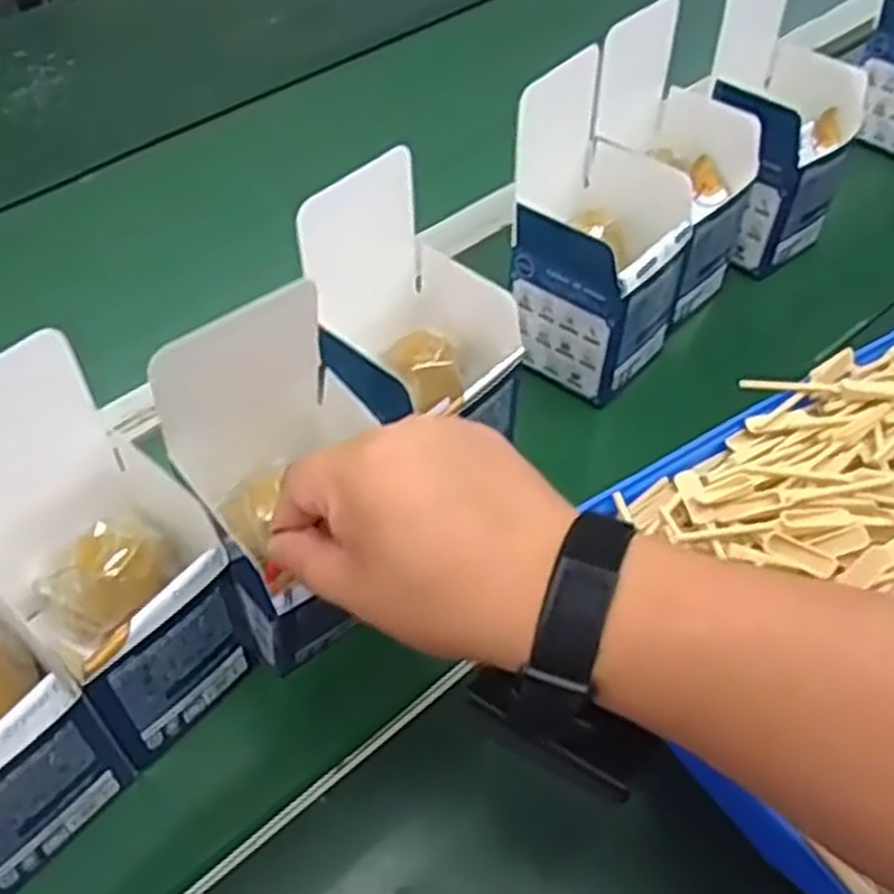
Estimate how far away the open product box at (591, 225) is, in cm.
55.2
